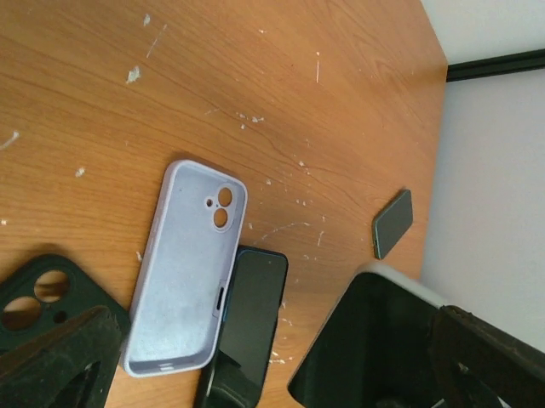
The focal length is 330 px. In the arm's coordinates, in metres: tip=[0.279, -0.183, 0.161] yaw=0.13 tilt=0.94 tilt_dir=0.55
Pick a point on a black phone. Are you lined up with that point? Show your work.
Black phone: pixel (232, 382)
Going straight down, the gripper lands at: (69, 250)
Gap right in the image ≈ 0.114 m
Gap up in the image ≈ -0.136 m
Image right, in the arm's axes = (cos(yaw), sin(yaw)) = (cos(0.13), sin(0.13)) = (0.992, 0.130)
Image up, in the arm's axes = (-sin(yaw), cos(yaw)) = (-0.130, 0.992)
Move = gap right × image right + gap up × image up = 0.114 × (0.992, 0.130) + (-0.136) × (-0.130, 0.992) = (0.131, -0.120) m
Target = tip + move = (0.279, -0.183) + (0.131, -0.120) = (0.410, -0.303) m
Length of the move = √(0.131² + (-0.120)²) = 0.178 m
Lined up (within 0.02 m)? 0.178 ≥ 0.02, so no
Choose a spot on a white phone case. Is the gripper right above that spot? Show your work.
White phone case: pixel (176, 308)
Going straight down, the gripper lands at: (69, 250)
Gap right in the image ≈ 0.067 m
Gap up in the image ≈ -0.055 m
Image right, in the arm's axes = (cos(yaw), sin(yaw)) = (cos(0.13), sin(0.13)) = (0.992, 0.130)
Image up, in the arm's axes = (-sin(yaw), cos(yaw)) = (-0.130, 0.992)
Move = gap right × image right + gap up × image up = 0.067 × (0.992, 0.130) + (-0.055) × (-0.130, 0.992) = (0.074, -0.046) m
Target = tip + move = (0.279, -0.183) + (0.074, -0.046) = (0.353, -0.229) m
Length of the move = √(0.074² + (-0.046)²) = 0.087 m
Lined up (within 0.02 m)? 0.087 ≥ 0.02, so no
